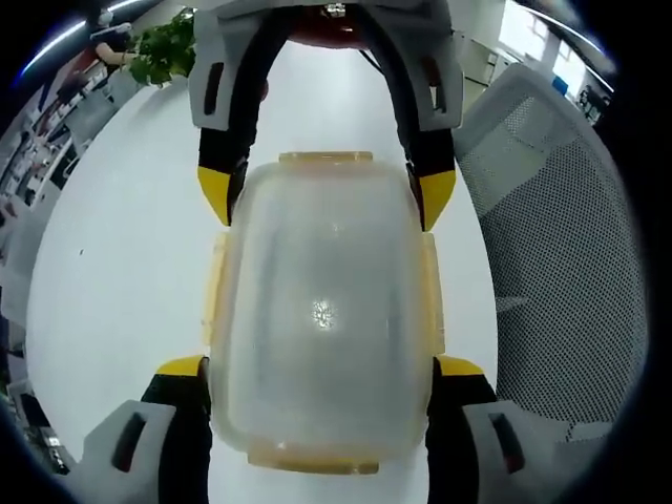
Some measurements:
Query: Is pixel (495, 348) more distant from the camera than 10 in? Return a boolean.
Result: false
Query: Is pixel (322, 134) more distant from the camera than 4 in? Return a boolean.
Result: true
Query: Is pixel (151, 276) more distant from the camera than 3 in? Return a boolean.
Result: true
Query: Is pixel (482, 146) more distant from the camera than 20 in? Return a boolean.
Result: false
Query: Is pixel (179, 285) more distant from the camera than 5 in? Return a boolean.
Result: true
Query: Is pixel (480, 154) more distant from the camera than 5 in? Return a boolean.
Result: true
